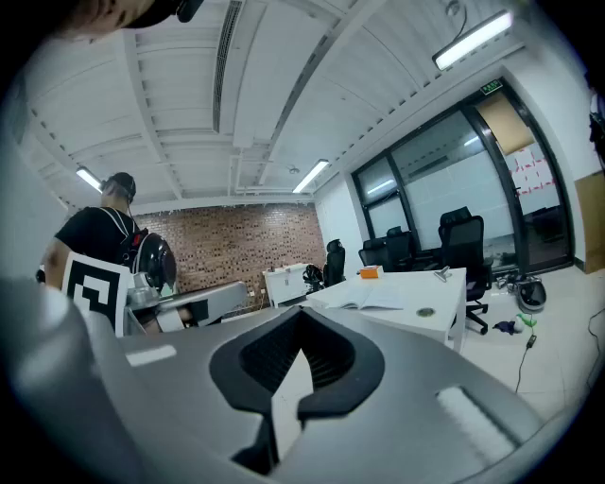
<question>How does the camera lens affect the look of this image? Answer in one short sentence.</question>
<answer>The wide fisheye lens bends straight lines and leaves dark, rounded corners.</answer>
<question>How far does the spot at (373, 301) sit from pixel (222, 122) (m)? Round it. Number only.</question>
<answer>2.0</answer>
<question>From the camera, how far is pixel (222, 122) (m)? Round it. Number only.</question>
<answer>1.2</answer>
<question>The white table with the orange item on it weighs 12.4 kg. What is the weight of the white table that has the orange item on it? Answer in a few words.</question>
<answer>12.4 kg</answer>
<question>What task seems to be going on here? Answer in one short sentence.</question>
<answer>Someone seems to be using or testing hand-held gripper equipment in an office.</answer>
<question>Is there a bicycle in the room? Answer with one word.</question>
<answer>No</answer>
